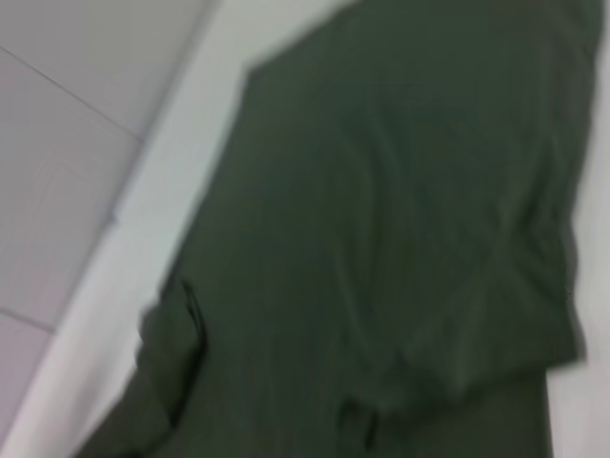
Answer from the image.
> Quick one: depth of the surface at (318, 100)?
673 mm
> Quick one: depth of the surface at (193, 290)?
653 mm
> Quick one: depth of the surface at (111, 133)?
1061 mm
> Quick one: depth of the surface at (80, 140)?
1019 mm
